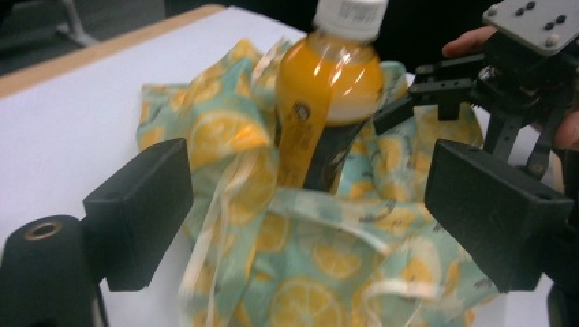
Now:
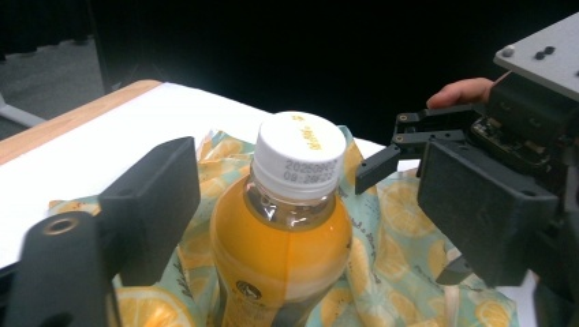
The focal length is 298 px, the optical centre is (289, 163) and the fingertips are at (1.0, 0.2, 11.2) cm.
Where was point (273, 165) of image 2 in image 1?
[332, 4]
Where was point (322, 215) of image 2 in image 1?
[363, 59]
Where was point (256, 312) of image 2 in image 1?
[303, 138]
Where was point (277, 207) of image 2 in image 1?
[331, 44]
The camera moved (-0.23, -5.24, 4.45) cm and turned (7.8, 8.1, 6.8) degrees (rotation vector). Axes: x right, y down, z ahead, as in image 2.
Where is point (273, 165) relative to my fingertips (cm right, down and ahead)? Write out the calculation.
In image 1: (332, 4)
Lens distortion: small
With the camera's turn undone = (332, 4) rotated by (-7.8, -8.1, -6.8) degrees = (273, 52)
Shift in y = 52 - 165 = -113 px
Pixels from centre = 52 - 163 = -111 px
Depth = (focal length * move down - pixels from centre * move ahead) / shift = (298 * (-5.24) - (-111) * 4.45) / (-113) = (-1561.52 - (-493.95)) / (-113) = -1067.57 / (-113) = 9.4 cm
Right of the camera = (x - centre x) * depth / focal length = (273 - 289) * 9.4 / 298 = -0.5 cm
Down from the camera = (y - centre y) * depth / focal length = (165 - 163) * 9.4 / 298 = 0.1 cm
From the fingertips = (right, down, depth) - fingertips = (-0.5, 0.1, 9.4) - (1.0, 0.2, 11.2) = (-1.5, -0.1, -1.8) cm
Between the fingers? yes
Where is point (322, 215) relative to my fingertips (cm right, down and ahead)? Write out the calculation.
In image 1: (363, 59)
Lens distortion: small
With the camera's turn undone = (363, 59) rotated by (-7.8, -8.1, -6.8) degrees = (308, 99)
Shift in y = 99 - 215 = -116 px
Pixels from centre = 99 - 163 = -64 px
Depth = (focal length * move down - pixels from centre * move ahead) / shift = (298 * (-5.24) - (-64) * 4.45) / (-116) = (-1561.52 - (-284.8)) / (-116) = -1276.72 / (-116) = 11.0 cm
Right of the camera = (x - centre x) * depth / focal length = (322 - 289) * 11.0 / 298 = 1.2 cm
Down from the camera = (y - centre y) * depth / focal length = (215 - 163) * 11.0 / 298 = 1.9 cm
From the fingertips = (right, down, depth) - fingertips = (1.2, 1.9, 11.0) - (1.0, 0.2, 11.2) = (0.2, 1.7, -0.2) cm
Between the fingers? maybe
